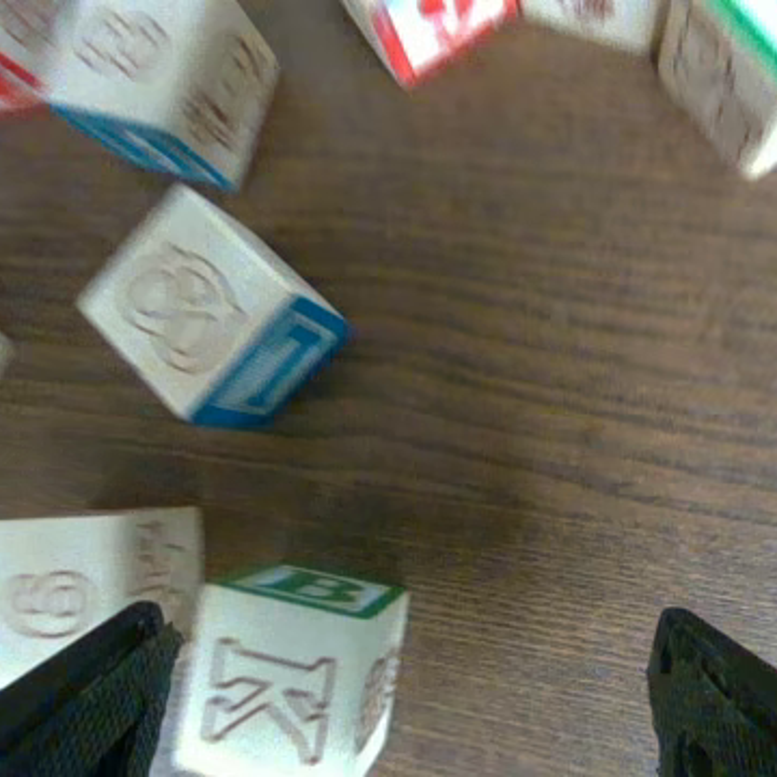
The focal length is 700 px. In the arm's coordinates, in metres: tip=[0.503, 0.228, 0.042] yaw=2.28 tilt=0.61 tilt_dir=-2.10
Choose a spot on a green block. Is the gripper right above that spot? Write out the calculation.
Green block: at (352, 596)
Where the gripper would land: (458, 593)
Offset right in the picture: about -0.016 m
Offset up in the picture: about 0.002 m
Picture right, in the arm's axes = (cos(yaw), sin(yaw)) = (cos(2.28), sin(2.28)) = (-0.651, 0.759)
Picture up, in the arm's axes = (-sin(yaw), cos(yaw)) = (-0.759, -0.651)
Move = offset right * picture right + offset up * picture up = -0.016 * (-0.651, 0.759) + 0.002 * (-0.759, -0.651) = (0.009, -0.013) m
Goal = tip + move = (0.503, 0.228) + (0.009, -0.013) = (0.512, 0.215) m
Distance to move = sqrt(0.009^2 + (-0.013)^2) = 0.016 m
Lined up (within 0.02 m)? 0.016 < 0.02, so yes
